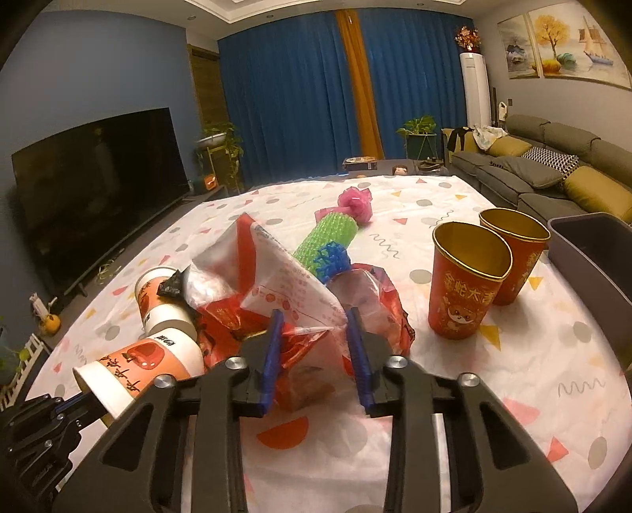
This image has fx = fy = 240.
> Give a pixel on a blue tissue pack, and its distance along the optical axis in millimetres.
There isn't a blue tissue pack in this view.
> Point to the crumpled red-and-white plastic bag, then give the depth in millimetres.
column 284, row 292, 129 mm
> how much deeper in the frame is pixel column 284, row 223 than pixel column 397, row 271
A rough figure will do. Use a full sentence.
The additional distance from the camera to pixel column 284, row 223, beyond pixel column 397, row 271, is 170 mm.
> How far apart, point to point, are pixel column 384, row 176 and pixel column 285, row 168? A rough figure will do. Use a full sentence.
Measured in 3D, the distance from pixel column 384, row 176 to pixel column 285, row 168 is 2880 mm.
